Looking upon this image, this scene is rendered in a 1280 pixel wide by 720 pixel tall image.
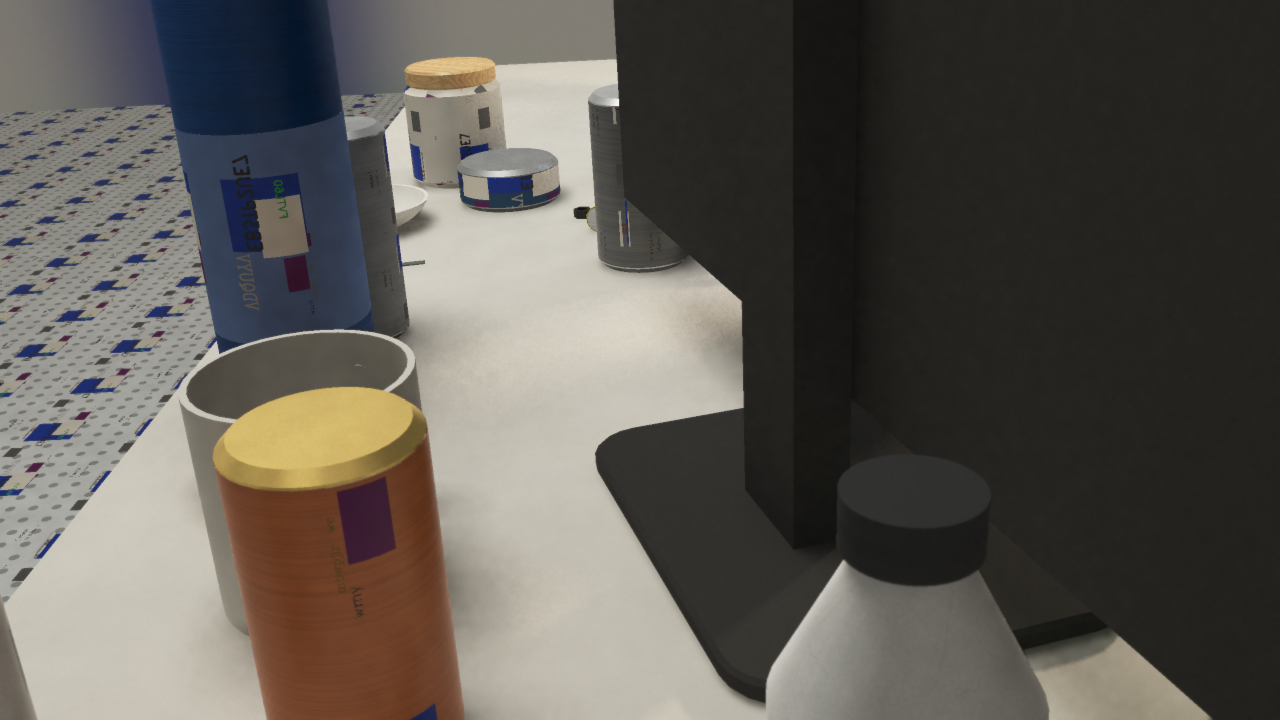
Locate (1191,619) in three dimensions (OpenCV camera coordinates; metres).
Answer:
(0.142, 0.067, 0.323)

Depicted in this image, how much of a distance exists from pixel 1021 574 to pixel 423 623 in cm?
24.0

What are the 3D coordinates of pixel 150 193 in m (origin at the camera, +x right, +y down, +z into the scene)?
(-1.490, -0.507, 3.825)

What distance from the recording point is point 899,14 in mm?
419

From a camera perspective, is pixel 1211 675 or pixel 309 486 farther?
pixel 309 486

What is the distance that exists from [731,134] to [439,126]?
0.550m

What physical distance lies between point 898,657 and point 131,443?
220.0 cm

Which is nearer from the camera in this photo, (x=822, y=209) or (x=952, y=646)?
(x=952, y=646)

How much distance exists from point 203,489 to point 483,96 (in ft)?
2.182

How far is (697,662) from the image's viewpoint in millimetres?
472

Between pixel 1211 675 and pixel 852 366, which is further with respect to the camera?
pixel 852 366

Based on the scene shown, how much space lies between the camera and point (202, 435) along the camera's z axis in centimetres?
46.8

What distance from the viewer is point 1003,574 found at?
1.633 feet

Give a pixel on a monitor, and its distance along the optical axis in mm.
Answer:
(975,309), 402 mm

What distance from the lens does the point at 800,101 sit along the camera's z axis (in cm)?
44.9

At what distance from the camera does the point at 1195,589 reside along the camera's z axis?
31.9 centimetres

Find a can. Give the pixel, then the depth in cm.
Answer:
[509,179], 102.1 cm

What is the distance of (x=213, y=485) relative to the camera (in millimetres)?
476

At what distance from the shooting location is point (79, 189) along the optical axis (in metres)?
3.913
